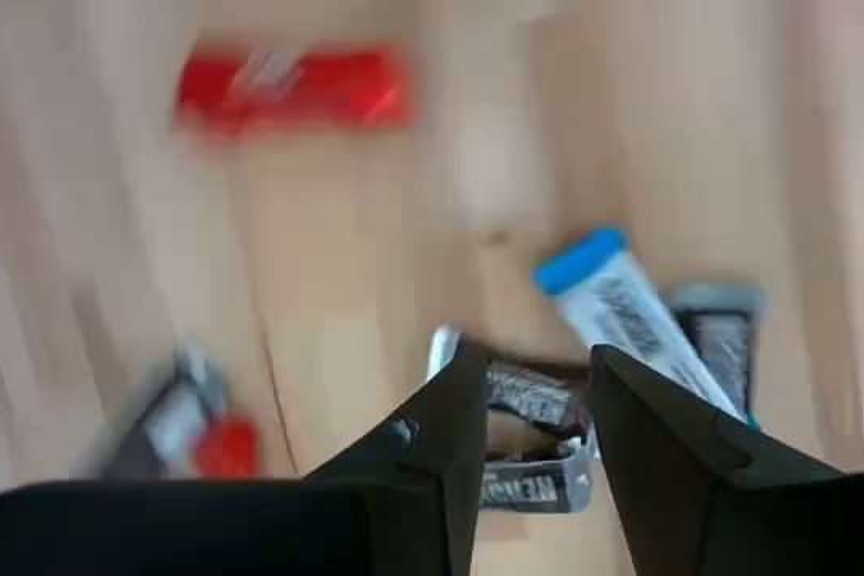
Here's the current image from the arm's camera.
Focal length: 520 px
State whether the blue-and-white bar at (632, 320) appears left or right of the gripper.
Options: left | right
right
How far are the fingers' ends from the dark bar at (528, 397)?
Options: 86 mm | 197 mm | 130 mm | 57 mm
86 mm
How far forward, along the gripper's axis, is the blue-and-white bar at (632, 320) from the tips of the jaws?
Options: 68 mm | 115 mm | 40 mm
68 mm
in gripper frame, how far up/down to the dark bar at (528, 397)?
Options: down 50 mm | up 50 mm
down 50 mm
